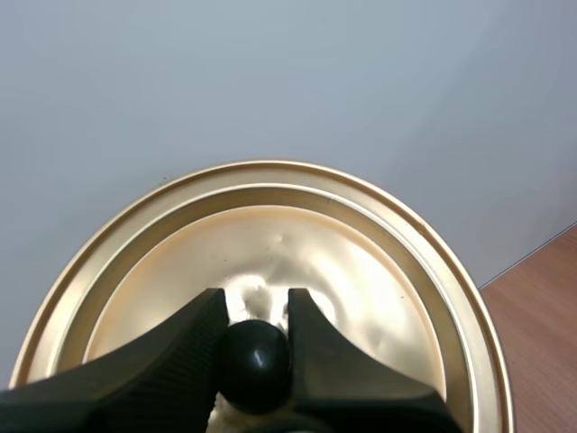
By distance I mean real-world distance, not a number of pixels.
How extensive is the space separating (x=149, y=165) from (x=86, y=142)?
3.4cm

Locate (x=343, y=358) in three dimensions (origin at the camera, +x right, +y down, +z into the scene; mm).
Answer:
(10, 29, 70)

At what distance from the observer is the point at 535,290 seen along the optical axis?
48.5 cm

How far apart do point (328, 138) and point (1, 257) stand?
21.0 centimetres

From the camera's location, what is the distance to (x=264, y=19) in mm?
195

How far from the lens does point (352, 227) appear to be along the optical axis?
14.8 centimetres

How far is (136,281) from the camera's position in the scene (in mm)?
143

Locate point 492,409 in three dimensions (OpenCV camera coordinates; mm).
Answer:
(66, 65, 115)

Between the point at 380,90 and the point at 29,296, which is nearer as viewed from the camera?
the point at 29,296

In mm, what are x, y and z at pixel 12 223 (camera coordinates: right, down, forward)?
(-150, 4, 184)

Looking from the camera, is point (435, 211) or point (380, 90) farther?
point (435, 211)

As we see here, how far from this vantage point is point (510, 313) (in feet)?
1.533

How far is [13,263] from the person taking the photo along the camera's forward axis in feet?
0.634

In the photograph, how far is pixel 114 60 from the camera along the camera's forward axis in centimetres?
17.1

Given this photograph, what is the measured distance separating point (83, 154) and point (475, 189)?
1.186 ft

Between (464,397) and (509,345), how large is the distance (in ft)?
1.288

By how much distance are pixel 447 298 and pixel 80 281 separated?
140mm

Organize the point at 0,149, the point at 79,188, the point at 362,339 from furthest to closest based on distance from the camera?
the point at 79,188 → the point at 0,149 → the point at 362,339

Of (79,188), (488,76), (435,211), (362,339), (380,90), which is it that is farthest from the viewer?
(435,211)

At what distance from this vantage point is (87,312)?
0.134 meters

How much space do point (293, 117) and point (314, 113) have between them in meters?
0.016

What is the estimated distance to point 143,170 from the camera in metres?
0.202

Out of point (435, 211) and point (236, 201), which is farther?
point (435, 211)
